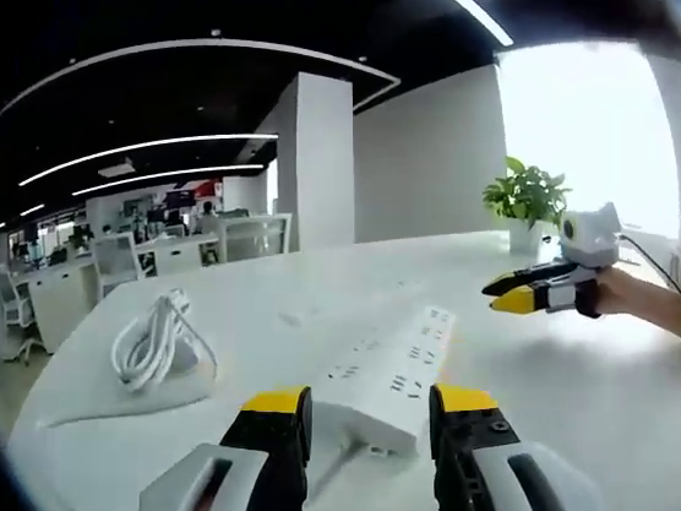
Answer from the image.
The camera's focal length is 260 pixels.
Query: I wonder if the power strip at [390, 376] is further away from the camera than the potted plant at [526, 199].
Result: No.
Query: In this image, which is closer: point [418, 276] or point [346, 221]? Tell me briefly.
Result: Closer: point [418, 276]
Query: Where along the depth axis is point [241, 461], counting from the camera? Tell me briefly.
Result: Roughly 5.0 cm from the viewpoint.
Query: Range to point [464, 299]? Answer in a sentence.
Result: I'd estimate 35.3 cm.
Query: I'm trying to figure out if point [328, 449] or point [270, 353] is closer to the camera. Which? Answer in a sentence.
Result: It's point [328, 449].
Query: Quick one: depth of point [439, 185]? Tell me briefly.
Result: 227.2 cm.
